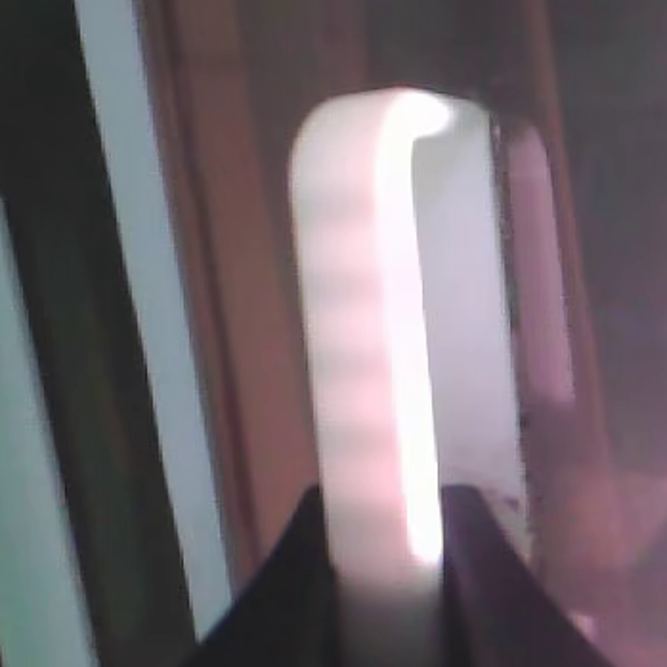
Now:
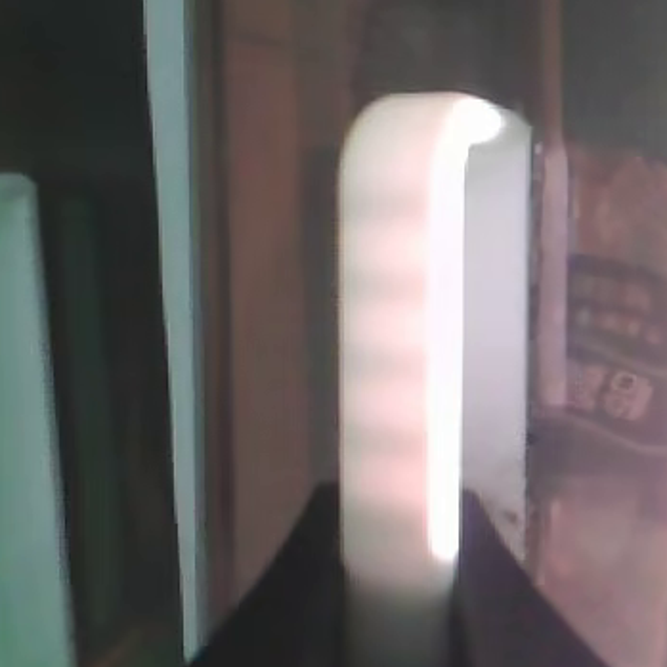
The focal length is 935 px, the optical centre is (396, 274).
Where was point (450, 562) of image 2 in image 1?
moved
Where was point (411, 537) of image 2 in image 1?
moved
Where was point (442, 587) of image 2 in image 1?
moved
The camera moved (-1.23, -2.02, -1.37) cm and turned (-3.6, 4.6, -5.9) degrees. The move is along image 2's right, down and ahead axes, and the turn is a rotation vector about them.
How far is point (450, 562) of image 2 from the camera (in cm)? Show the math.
Match in image 1: it moved, so can't triangulate
Depth by eye ≈ 9.4 cm
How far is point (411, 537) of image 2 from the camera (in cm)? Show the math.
Match in image 1: it moved, so can't triangulate
Depth by eye ≈ 9.4 cm
